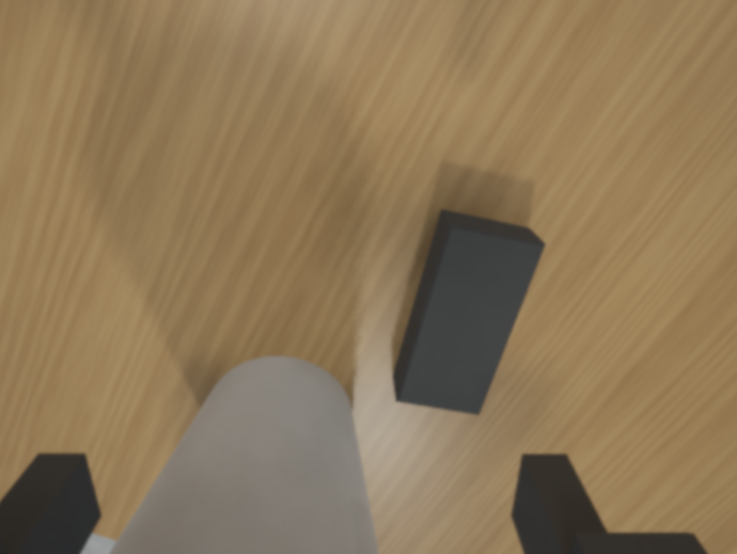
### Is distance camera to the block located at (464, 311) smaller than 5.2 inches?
No.

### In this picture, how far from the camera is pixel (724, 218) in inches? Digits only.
7

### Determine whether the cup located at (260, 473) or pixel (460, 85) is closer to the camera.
cup located at (260, 473)

